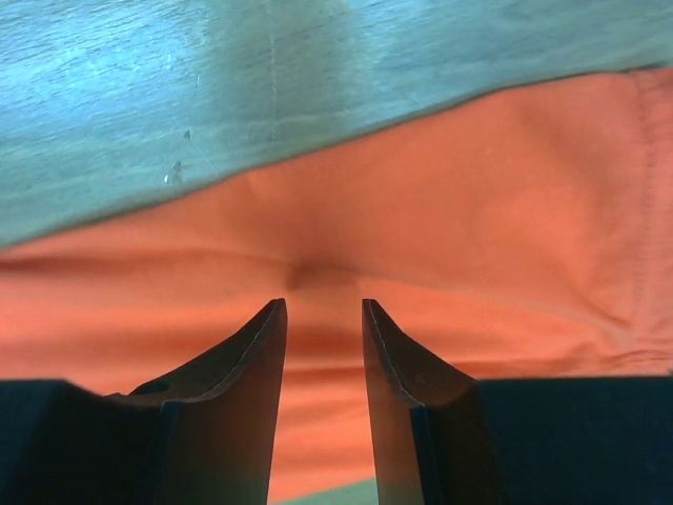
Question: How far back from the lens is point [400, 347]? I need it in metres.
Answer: 0.10 m.

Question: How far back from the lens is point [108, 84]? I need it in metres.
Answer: 0.12 m.

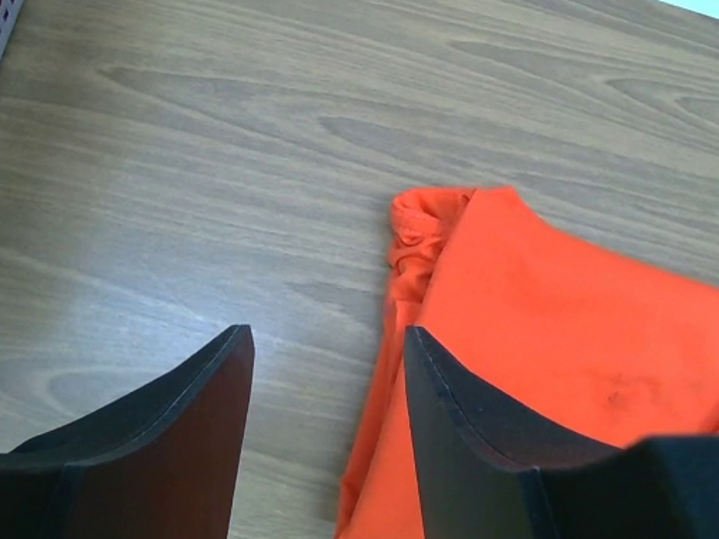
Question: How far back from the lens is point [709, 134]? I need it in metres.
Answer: 0.34 m.

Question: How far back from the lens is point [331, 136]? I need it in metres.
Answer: 0.31 m.

